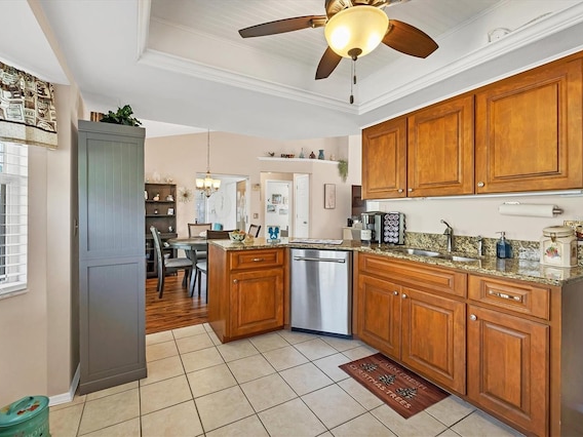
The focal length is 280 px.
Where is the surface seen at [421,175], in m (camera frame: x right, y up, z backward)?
(1.13, 0.37, -2.53)

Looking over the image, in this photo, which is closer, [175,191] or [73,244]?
[73,244]

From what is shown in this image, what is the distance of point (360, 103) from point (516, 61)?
1188mm

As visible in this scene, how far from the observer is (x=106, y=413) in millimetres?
1734

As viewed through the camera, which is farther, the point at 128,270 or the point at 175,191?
the point at 175,191

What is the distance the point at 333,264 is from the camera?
2790 mm

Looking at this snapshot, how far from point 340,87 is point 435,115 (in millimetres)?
863

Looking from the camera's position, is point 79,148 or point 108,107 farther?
point 108,107

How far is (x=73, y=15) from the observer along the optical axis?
1.36 meters

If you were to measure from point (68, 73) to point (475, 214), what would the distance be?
3.20 metres

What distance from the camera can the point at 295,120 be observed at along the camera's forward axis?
9.95ft

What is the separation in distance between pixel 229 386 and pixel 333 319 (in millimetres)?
1189

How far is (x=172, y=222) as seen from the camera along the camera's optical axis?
595 centimetres

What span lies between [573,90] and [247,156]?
5.91 metres

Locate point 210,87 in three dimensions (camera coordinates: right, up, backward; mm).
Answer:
(-630, 1019, -2183)

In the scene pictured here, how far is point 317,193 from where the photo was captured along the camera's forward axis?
24.6 ft

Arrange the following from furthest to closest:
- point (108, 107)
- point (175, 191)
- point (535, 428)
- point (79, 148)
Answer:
point (175, 191), point (108, 107), point (79, 148), point (535, 428)

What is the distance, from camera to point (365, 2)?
139 cm

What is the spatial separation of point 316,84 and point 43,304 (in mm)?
2652

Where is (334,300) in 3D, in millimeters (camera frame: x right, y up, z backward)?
(415, -804, -2810)

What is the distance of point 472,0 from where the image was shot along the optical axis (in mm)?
1846

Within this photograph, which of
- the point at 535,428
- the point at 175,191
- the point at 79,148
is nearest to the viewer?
the point at 535,428

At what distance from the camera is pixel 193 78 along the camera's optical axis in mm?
2027
